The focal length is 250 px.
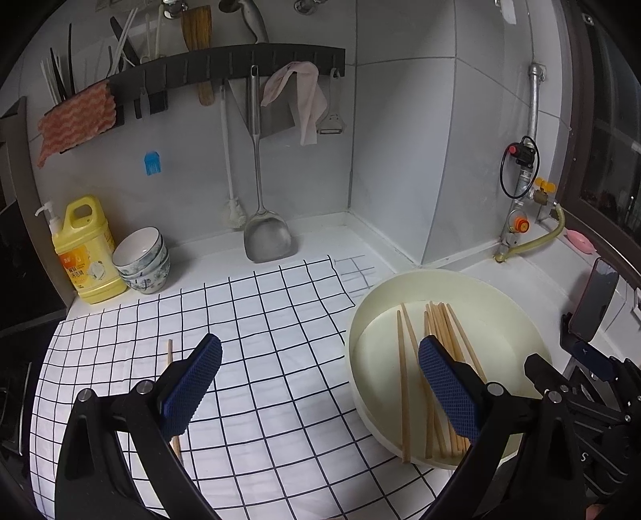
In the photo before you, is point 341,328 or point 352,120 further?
point 352,120

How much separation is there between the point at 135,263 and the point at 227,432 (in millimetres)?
311

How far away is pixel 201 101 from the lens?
33.4 centimetres

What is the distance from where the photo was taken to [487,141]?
0.310 meters

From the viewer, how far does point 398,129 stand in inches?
14.65

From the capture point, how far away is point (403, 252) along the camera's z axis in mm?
455

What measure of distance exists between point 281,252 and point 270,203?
121 millimetres

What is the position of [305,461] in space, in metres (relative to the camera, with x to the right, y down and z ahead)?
(-0.016, 0.209, 0.203)

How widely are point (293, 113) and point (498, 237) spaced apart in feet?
1.834

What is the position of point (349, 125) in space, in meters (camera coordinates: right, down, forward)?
(0.065, -0.319, 0.481)

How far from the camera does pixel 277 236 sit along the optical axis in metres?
0.465

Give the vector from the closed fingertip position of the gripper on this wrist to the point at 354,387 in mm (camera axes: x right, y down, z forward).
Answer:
(31, 75, 73)

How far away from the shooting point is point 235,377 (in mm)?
287

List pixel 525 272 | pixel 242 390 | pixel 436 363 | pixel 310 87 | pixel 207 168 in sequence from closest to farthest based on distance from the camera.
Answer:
pixel 436 363 → pixel 242 390 → pixel 310 87 → pixel 207 168 → pixel 525 272

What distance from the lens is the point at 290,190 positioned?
1.712ft

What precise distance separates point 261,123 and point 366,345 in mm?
387

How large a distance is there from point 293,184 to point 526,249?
56.1cm

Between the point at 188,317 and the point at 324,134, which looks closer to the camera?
the point at 188,317

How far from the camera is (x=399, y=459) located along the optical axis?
0.200 m

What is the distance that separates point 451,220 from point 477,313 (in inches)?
6.59

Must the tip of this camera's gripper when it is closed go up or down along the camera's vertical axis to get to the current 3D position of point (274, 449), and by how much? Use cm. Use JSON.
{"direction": "down", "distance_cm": 16.6}

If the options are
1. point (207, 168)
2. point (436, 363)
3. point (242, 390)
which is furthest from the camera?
point (207, 168)

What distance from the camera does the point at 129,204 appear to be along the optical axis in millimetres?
377

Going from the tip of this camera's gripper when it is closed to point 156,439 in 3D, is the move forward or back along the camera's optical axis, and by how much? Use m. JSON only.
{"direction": "back", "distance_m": 0.088}

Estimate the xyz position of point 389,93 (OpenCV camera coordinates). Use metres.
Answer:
(0.127, -0.319, 0.353)

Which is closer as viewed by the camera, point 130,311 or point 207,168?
point 130,311

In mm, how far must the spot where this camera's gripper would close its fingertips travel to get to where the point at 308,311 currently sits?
258
